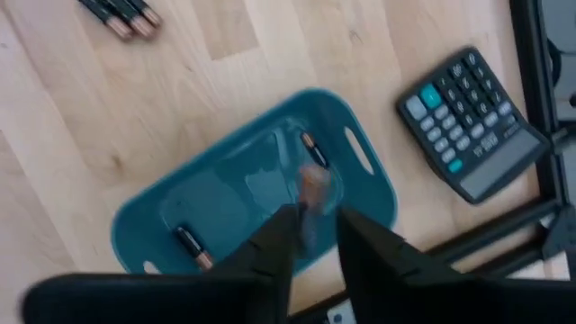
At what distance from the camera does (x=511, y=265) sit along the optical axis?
0.37 meters

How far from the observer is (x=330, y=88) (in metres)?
0.30

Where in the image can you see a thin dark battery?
(313,184)

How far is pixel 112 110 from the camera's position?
26.1 cm

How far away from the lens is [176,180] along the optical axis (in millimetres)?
275

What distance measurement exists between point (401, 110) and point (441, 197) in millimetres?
126

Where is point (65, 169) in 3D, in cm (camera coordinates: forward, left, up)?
(25.9, 20.2, -0.5)

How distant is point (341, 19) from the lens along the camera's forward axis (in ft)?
0.98

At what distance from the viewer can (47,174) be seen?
256 millimetres

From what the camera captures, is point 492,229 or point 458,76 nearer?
point 458,76

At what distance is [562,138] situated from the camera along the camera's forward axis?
0.35 m

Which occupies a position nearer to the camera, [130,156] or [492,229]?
[130,156]

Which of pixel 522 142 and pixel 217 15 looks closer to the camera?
pixel 217 15

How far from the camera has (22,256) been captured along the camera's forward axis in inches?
10.27

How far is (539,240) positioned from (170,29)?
507 mm

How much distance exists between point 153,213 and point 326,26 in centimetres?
25.0

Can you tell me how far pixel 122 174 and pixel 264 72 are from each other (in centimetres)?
16.5

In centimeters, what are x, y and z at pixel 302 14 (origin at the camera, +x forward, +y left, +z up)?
(28.8, -1.3, 14.8)
